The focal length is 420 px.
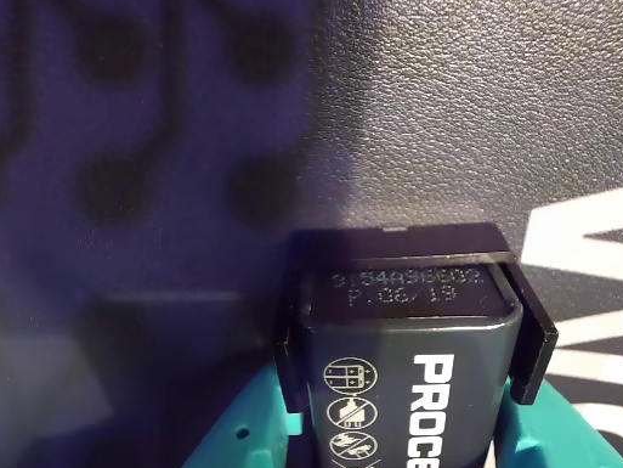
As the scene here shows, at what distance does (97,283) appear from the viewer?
0.377ft

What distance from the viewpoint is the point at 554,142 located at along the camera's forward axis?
0.325 ft

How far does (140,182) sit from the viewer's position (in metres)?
0.10

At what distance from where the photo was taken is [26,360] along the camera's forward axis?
125mm

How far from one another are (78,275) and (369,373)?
8.4cm

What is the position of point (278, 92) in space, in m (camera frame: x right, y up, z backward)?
(-0.007, 0.031, -0.096)

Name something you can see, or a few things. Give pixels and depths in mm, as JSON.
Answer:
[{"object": "dark mat", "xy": [486, 92], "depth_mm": 96}, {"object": "small black battery pack", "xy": [407, 372], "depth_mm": 86}]

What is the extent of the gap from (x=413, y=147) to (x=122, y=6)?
0.07 meters

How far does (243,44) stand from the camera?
0.306 ft

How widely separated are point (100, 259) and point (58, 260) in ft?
0.04

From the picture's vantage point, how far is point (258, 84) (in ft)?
0.32

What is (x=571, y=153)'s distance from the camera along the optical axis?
0.10m

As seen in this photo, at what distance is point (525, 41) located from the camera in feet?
0.30

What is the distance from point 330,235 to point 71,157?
0.217 feet

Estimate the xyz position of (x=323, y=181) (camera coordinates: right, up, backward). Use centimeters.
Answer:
(0.3, 1.2, -10.3)
